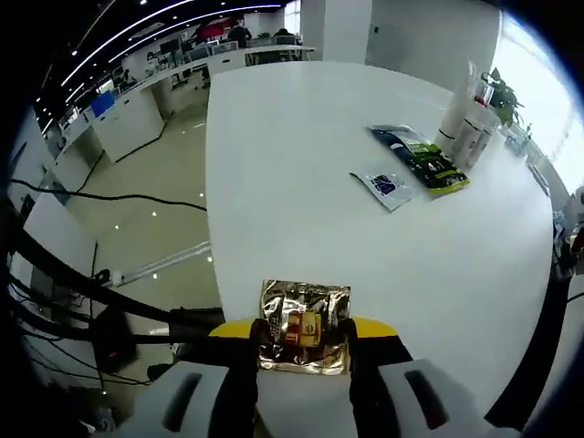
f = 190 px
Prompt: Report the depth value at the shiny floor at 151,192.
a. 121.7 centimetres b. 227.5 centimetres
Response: a

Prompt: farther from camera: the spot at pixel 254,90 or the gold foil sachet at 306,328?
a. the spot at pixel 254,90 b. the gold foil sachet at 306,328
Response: a

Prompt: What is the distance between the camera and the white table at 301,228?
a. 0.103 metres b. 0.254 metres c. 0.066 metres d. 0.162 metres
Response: d

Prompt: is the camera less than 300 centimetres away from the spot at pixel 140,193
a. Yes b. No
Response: a

